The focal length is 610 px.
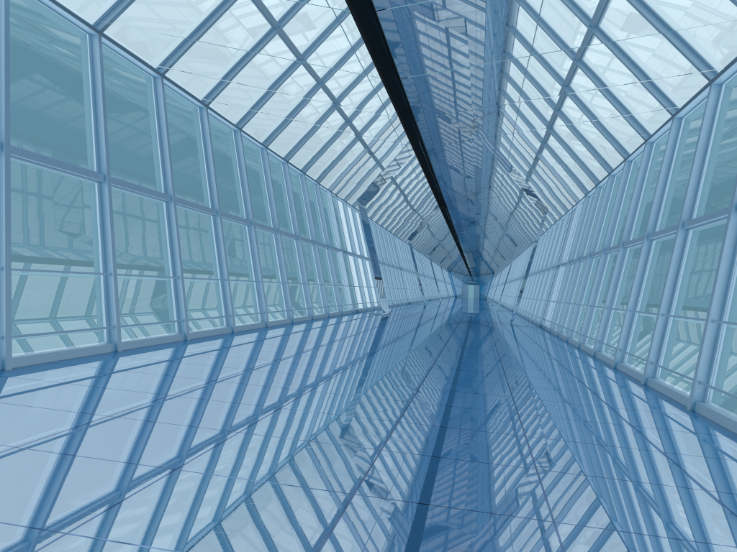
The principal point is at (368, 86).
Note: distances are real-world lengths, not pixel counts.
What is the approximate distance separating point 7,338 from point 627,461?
572 centimetres

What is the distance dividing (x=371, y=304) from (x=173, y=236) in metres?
14.6

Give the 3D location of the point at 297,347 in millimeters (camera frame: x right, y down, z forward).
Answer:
(-1146, 4227, 9851)

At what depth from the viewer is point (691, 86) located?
972 cm

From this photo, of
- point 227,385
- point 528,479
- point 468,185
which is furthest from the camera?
point 468,185

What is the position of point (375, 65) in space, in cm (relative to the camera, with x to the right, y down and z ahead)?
(8, -25, 737)

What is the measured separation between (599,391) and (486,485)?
4791 mm

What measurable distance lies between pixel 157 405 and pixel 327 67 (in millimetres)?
4285

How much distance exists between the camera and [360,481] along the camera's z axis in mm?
3403

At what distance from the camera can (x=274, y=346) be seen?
9714 millimetres

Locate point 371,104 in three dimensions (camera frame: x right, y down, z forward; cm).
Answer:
(5, 27, 919)

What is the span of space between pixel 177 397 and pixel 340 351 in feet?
16.2

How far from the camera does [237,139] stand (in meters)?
15.0

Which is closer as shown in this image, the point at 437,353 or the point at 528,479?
the point at 528,479

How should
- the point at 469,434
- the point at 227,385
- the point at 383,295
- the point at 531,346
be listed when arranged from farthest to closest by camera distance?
the point at 383,295 > the point at 531,346 > the point at 227,385 > the point at 469,434

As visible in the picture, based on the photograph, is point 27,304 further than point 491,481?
Yes

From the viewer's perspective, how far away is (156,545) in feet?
8.00

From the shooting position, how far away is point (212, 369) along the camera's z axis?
6999mm

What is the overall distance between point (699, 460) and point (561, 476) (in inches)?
56.3

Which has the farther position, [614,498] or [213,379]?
[213,379]

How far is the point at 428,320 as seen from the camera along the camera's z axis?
827 inches

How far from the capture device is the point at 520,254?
134 feet

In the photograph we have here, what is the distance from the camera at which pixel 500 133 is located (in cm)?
1109
